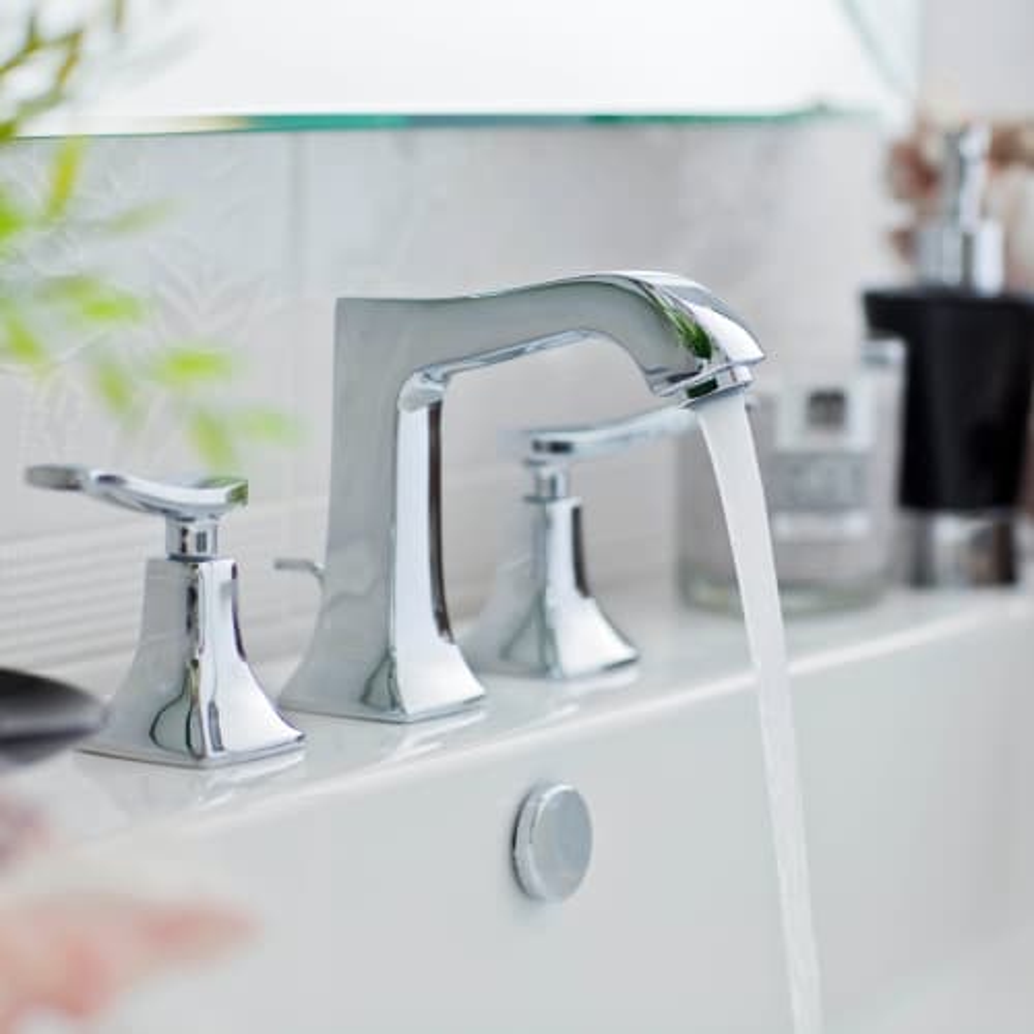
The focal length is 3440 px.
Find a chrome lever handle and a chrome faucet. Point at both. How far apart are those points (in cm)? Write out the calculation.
Chrome lever handle: at (156, 499), depth ~ 105.4 cm
Chrome faucet: at (402, 464), depth ~ 114.5 cm
Offset in the image plane ~ 7.3 cm
Depth offset = 114.5 - 105.4 = 9.1 cm
Distance = sqrt(offset in the image plane**2 + depth offset**2) = sqrt(7.3**2 + 9.1**2) = 11.7 cm
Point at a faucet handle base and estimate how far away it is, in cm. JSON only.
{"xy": [193, 679], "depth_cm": 108.3}
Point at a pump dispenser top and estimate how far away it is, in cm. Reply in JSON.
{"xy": [962, 220], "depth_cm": 144.8}
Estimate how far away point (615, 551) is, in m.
1.441
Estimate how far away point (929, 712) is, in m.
1.340
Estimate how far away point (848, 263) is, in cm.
159.8
